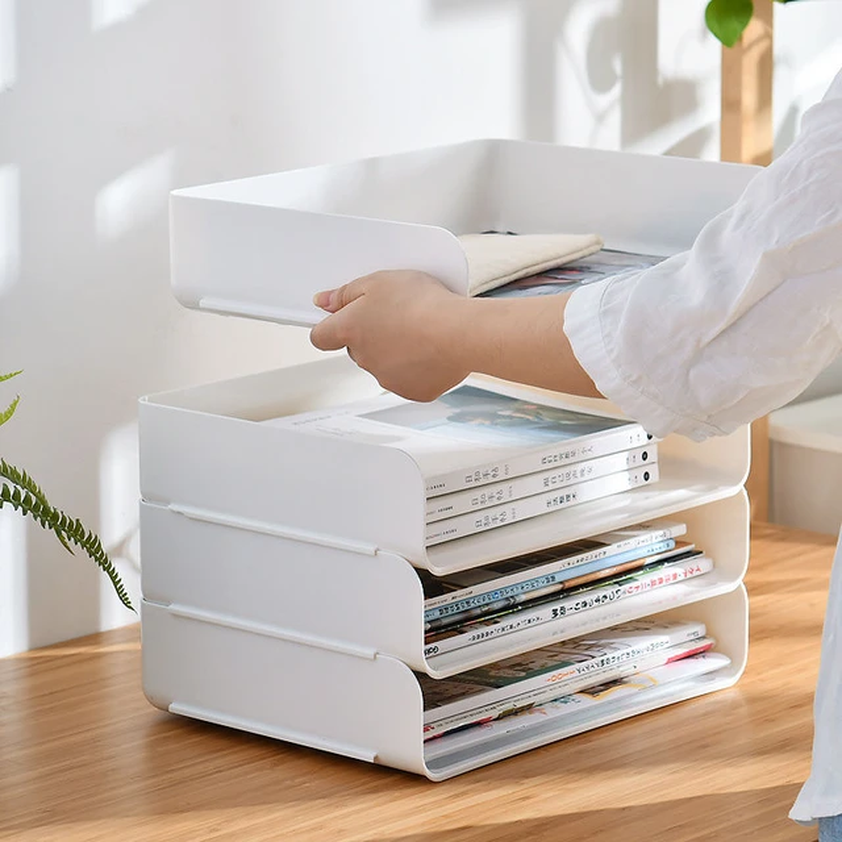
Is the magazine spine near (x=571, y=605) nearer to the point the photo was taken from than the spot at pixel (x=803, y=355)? no
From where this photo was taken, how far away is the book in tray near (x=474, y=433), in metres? 1.76m
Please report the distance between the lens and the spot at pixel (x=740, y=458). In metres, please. 1.83m
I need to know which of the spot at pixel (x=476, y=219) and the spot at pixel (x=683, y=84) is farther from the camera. the spot at pixel (x=683, y=84)
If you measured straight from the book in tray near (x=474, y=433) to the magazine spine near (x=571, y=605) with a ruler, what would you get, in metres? 0.15m
